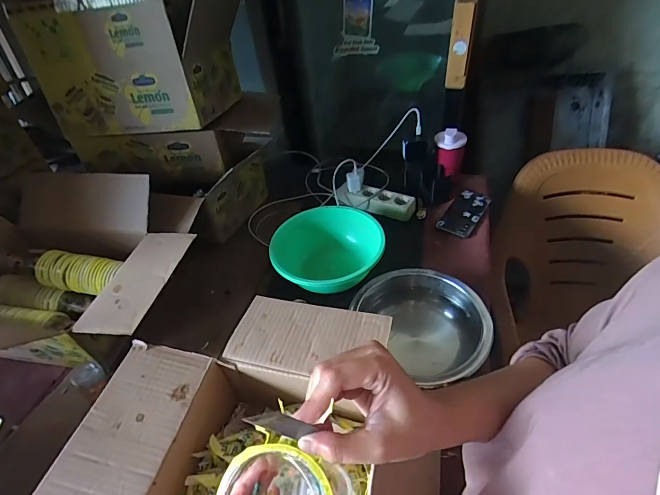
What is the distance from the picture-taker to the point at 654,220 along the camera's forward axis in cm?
106.6

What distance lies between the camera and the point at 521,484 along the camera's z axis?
0.247 meters

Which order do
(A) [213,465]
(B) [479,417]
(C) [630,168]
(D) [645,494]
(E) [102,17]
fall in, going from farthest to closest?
(C) [630,168] → (E) [102,17] → (A) [213,465] → (B) [479,417] → (D) [645,494]

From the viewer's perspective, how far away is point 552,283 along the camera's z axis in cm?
115.8

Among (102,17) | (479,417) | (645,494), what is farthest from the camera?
(102,17)

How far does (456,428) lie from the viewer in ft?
0.907

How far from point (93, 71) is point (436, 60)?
1.272 m

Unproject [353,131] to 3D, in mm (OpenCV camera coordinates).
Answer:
(93, -460, 1488)

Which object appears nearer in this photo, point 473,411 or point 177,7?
point 473,411

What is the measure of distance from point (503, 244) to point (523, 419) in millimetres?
980

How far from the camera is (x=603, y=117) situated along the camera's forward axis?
148.8cm

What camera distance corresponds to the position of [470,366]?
0.556 metres

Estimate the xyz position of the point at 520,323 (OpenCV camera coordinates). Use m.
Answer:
(0.599, 0.239, 1.183)

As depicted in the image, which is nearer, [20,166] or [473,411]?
[473,411]

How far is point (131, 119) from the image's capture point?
778mm

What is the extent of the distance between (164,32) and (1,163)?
52.1 cm

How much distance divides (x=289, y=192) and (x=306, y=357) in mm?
597

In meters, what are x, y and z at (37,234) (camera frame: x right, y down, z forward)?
(-0.635, -0.029, 0.816)

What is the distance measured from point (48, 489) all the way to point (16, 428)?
29.6cm

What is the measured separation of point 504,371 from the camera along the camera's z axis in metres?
0.343

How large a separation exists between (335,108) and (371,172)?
451mm

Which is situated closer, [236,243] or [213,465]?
[213,465]

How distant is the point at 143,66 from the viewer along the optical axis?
2.333 ft
